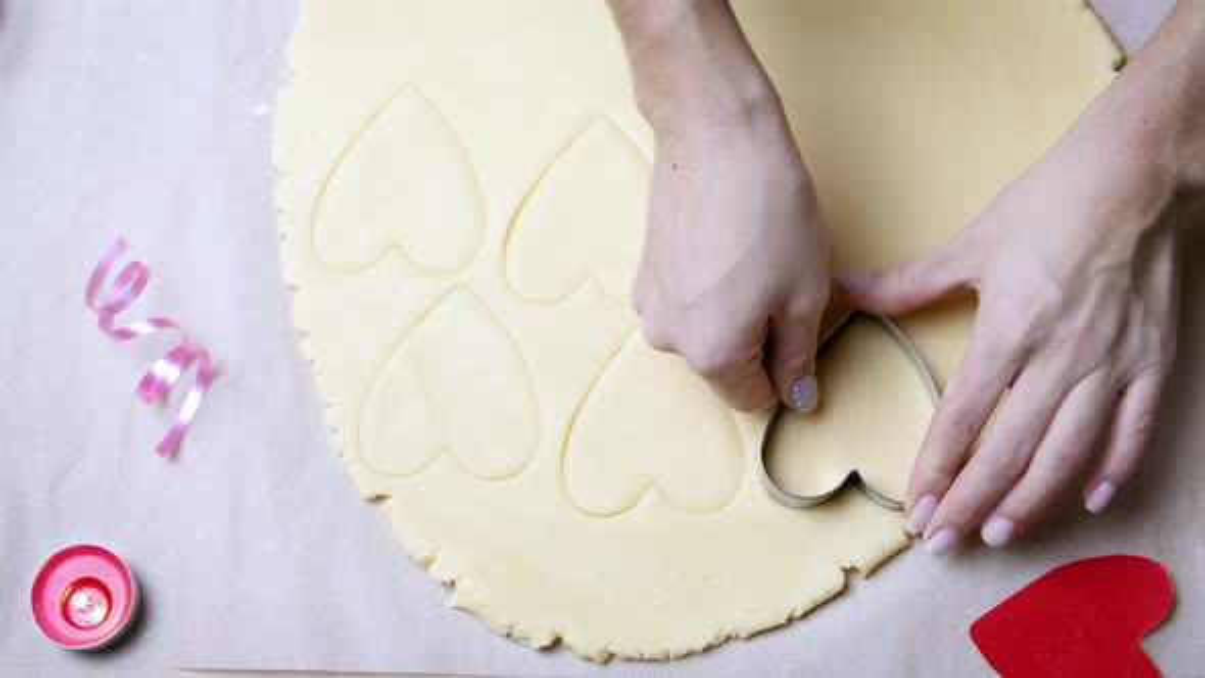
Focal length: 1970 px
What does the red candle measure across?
0.04 m
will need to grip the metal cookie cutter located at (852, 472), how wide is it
0.07 m
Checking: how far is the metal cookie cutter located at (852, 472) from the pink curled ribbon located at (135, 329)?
0.27 m
